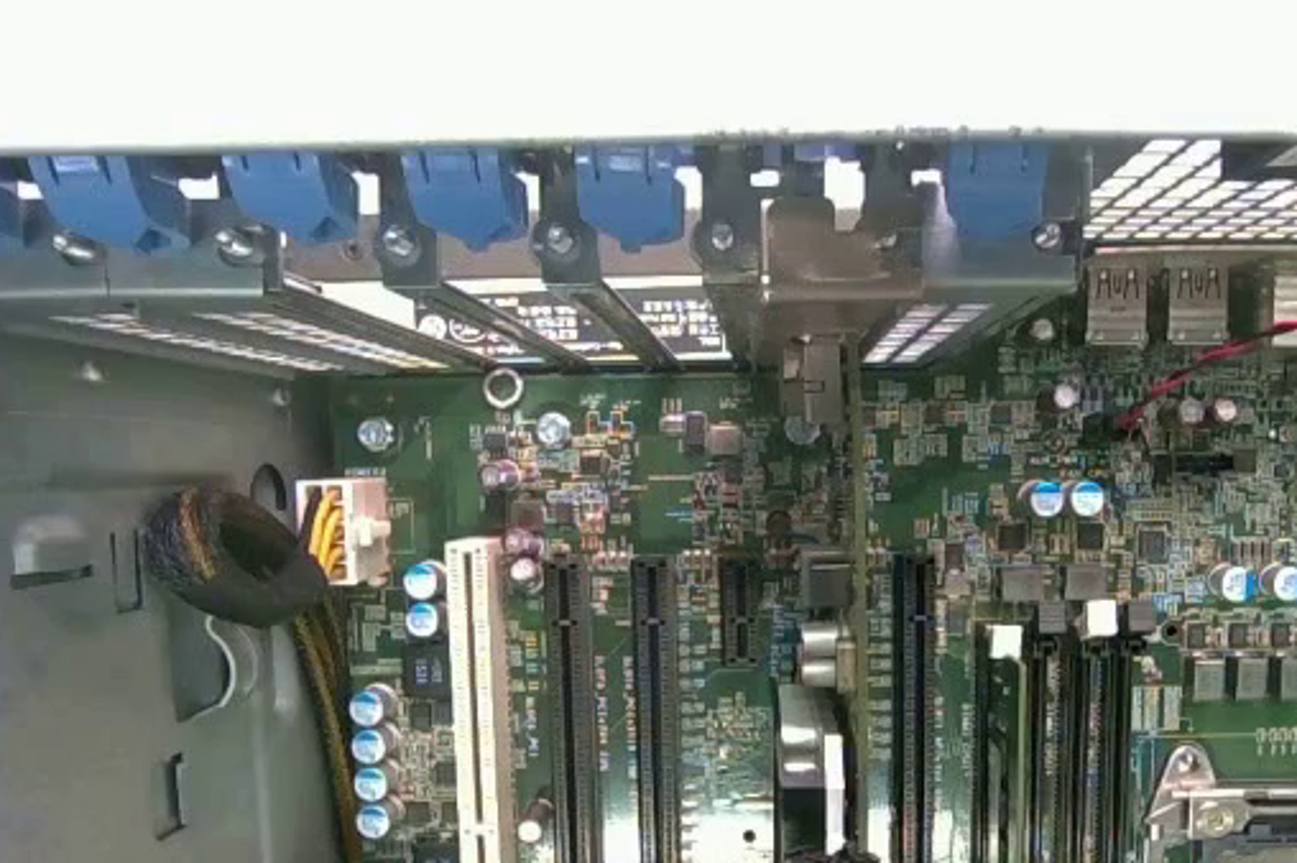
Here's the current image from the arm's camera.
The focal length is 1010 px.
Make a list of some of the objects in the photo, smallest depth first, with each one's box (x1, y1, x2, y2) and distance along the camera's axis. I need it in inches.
1. blue plastic latch: [942, 143, 1047, 240]; 4.5 in
2. blue plastic latch: [31, 156, 189, 253]; 4.5 in
3. blue plastic latch: [401, 148, 529, 250]; 4.5 in
4. blue plastic latch: [574, 146, 692, 250]; 4.5 in
5. blue plastic latch: [222, 151, 357, 245]; 4.5 in
6. white power connector: [296, 477, 391, 587]; 8.6 in
7. blue capacitor: [1067, 480, 1106, 521]; 9.0 in
8. blue capacitor: [406, 603, 444, 641]; 9.1 in
9. blue capacitor: [355, 794, 403, 840]; 9.3 in
10. black expansion slot: [717, 554, 763, 666]; 9.3 in

